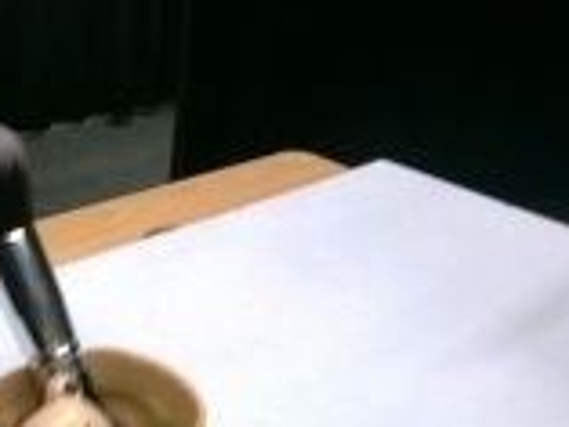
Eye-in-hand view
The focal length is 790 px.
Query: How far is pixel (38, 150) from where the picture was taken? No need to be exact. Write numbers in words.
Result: Eight feet.
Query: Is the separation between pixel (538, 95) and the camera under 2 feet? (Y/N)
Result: N.
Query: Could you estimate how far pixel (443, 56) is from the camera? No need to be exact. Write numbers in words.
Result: Four feet.
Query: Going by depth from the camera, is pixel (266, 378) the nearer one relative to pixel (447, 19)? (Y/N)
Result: Y.
